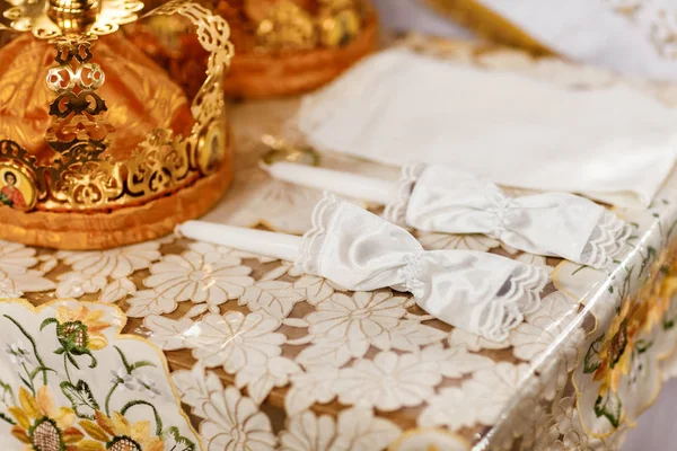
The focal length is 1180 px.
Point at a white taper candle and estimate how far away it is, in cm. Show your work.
Position in the image: (334, 182)
Edge pixels: (262, 166), (393, 194)
Size in the image = sqrt((393 - 262)**2 + (194 - 166)**2) = 134 px
Actual size ~ 11.0 cm
Distance = focal length * actual size / size in the image = 1180 * 11.0 / 134 = 96.9 cm
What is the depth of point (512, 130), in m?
1.040
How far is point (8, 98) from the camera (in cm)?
86.5
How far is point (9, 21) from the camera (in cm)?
86.4
